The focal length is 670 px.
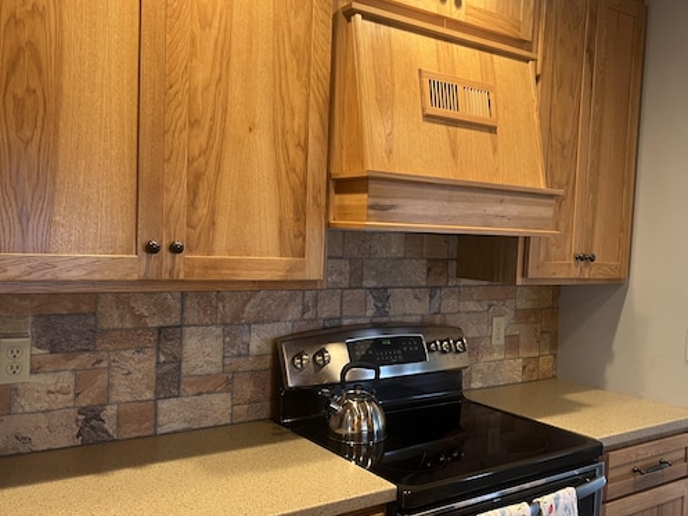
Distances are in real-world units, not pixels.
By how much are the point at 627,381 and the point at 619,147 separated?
867 millimetres

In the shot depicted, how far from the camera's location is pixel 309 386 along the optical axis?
1.97 m

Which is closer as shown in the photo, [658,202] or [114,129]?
[114,129]

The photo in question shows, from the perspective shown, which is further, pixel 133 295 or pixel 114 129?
pixel 133 295

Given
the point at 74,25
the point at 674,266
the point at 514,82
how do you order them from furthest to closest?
the point at 674,266
the point at 514,82
the point at 74,25

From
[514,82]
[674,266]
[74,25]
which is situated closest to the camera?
[74,25]

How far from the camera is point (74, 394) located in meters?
1.71

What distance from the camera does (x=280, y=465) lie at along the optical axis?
1618mm

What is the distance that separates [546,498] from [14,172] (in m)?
1.43

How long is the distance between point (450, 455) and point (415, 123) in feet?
2.86

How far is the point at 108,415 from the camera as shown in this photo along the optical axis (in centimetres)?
176

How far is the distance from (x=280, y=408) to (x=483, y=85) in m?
1.10

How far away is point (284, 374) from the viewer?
1.95m

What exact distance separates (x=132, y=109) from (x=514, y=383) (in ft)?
5.93

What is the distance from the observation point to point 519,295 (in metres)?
2.62

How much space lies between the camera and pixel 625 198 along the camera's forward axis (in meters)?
2.46

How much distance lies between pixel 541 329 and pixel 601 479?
3.02 ft

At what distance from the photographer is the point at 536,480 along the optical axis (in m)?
1.72

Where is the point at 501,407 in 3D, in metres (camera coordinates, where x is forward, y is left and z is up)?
(2.26, -0.54, -0.51)

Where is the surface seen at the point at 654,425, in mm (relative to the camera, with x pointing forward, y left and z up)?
(2095, -979, -529)

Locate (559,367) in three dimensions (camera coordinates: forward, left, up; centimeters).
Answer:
(275, -89, -45)

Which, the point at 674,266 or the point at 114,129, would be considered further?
the point at 674,266

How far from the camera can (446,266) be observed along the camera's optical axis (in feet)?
7.86
